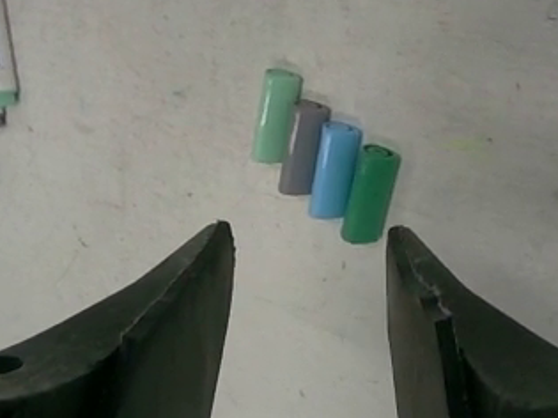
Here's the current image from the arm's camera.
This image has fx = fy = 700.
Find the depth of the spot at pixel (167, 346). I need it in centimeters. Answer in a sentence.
In this image, the depth of the spot at pixel (167, 346) is roughly 9.9 cm.
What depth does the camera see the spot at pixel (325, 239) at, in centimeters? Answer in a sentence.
Relative to the camera, the spot at pixel (325, 239) sits at a depth of 24.0 cm.
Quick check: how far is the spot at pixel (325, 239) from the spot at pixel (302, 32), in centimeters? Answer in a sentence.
The distance from the spot at pixel (325, 239) to the spot at pixel (302, 32) is 7.0 cm.
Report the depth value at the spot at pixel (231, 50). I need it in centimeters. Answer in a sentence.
The spot at pixel (231, 50) has a depth from the camera of 24.2 cm.
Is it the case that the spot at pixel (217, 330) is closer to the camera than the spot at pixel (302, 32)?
yes
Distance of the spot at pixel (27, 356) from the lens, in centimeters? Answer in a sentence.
Along the camera's viewing axis, the spot at pixel (27, 356) is 8.4 cm out.
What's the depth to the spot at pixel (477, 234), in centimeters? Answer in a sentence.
In camera coordinates, the spot at pixel (477, 234) has a depth of 20.6 cm.
